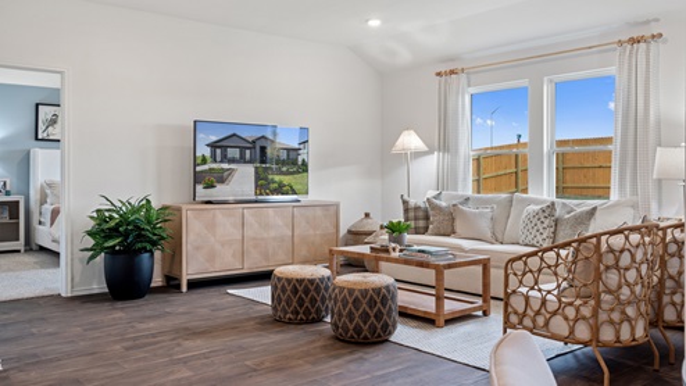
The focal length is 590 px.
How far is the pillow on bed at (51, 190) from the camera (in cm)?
826.6
